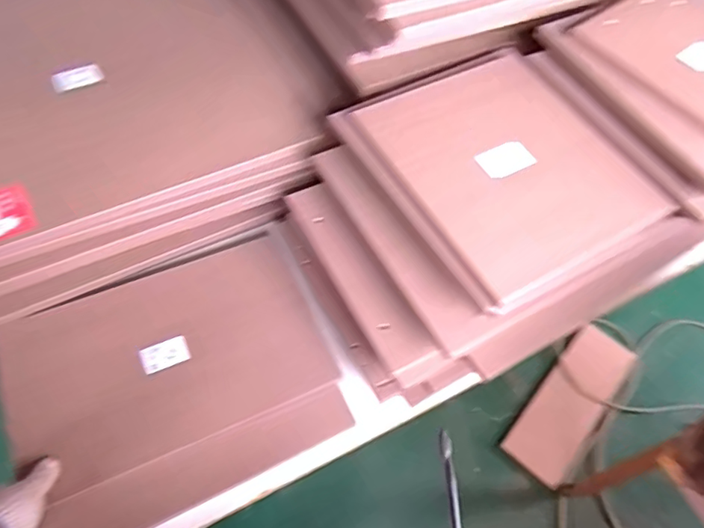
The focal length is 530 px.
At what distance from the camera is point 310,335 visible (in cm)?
83.2

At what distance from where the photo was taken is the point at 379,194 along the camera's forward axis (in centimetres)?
71.4

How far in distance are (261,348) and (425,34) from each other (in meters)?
0.553

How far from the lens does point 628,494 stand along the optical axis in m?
1.378

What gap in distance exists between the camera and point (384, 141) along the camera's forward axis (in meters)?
0.709

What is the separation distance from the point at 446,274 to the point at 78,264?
1.793 ft

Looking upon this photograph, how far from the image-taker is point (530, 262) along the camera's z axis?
629mm

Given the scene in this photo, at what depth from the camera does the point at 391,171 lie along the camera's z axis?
2.277 feet

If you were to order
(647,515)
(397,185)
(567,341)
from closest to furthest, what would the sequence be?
(397,185) → (647,515) → (567,341)

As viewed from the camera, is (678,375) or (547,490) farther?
(678,375)

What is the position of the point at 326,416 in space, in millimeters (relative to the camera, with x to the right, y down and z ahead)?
(-38, 227, 785)

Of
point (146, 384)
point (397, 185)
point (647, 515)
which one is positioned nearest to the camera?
point (397, 185)

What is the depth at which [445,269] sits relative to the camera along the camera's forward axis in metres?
0.654

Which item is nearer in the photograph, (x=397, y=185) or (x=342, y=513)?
(x=397, y=185)

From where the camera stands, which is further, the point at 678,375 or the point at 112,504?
the point at 678,375

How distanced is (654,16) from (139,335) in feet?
3.187

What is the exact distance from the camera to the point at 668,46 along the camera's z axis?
32.07 inches

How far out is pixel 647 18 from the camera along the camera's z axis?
2.784 ft

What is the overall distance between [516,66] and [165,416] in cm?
75.9

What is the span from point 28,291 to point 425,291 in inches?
23.47

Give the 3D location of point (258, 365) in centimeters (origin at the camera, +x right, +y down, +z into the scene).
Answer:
(-14.5, 15.6, 81.2)

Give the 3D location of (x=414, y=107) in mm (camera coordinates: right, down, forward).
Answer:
(90, -227, 762)

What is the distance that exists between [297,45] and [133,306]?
0.778 meters
